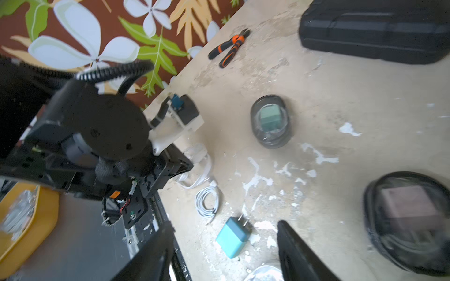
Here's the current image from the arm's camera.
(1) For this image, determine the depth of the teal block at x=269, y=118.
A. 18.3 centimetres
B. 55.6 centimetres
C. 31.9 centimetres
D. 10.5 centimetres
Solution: C. 31.9 centimetres
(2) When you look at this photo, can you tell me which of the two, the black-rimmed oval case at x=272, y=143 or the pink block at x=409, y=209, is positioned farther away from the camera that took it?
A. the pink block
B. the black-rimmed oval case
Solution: B. the black-rimmed oval case
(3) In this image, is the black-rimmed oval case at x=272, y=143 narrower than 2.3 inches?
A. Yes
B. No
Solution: B. No
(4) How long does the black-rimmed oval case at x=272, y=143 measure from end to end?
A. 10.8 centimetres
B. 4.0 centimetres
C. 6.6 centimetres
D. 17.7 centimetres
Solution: A. 10.8 centimetres
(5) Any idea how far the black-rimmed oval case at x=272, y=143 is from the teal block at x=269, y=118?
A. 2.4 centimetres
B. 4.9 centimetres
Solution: B. 4.9 centimetres
